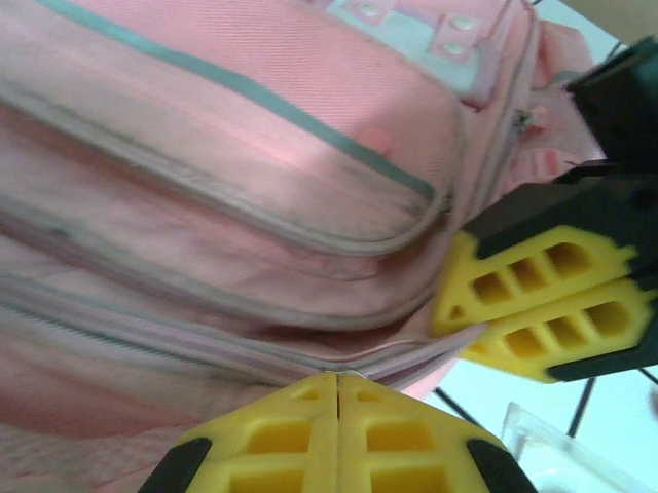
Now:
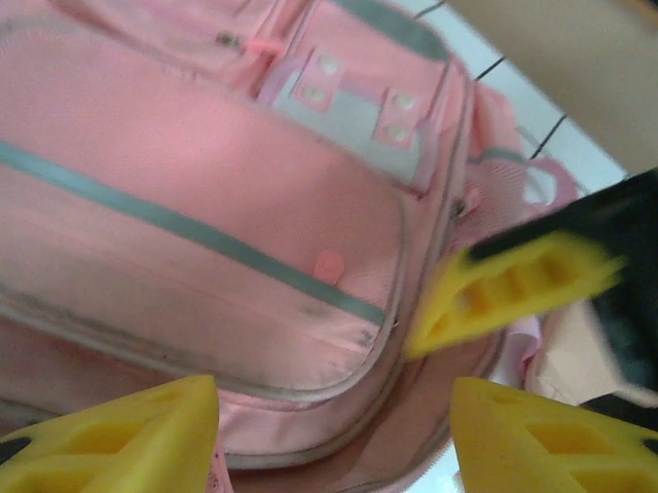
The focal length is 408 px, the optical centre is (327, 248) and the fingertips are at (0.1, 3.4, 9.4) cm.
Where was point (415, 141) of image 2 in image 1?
[474, 56]
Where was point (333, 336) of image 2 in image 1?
[377, 198]
